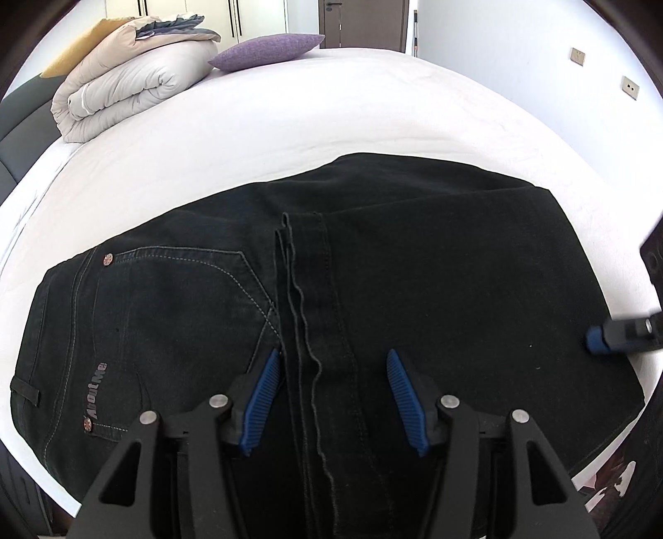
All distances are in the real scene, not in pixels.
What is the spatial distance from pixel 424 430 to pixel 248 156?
337mm

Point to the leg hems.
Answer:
(303, 290)

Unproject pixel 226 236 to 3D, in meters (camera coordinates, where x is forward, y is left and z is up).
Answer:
(0.164, 0.073, 0.037)

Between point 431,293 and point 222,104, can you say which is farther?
point 222,104

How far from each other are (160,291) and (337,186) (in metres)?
0.14

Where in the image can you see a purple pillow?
(265, 50)

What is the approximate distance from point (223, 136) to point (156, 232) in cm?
25.2

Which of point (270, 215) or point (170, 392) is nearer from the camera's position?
point (170, 392)

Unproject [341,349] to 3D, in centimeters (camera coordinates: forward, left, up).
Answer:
(12.3, -0.4, -2.8)

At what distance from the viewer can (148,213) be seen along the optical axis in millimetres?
238

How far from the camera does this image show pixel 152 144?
356 millimetres

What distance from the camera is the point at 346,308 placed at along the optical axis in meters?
0.13

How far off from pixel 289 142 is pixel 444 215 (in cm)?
24.9

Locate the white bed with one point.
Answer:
[290, 125]

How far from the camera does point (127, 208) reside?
248 millimetres

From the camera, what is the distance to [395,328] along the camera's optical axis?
127 mm

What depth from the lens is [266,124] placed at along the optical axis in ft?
1.11

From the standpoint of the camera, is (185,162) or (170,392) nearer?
(170,392)

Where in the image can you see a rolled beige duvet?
[133, 83]

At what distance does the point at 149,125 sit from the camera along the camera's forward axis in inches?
16.96

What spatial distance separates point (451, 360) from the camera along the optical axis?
118 millimetres
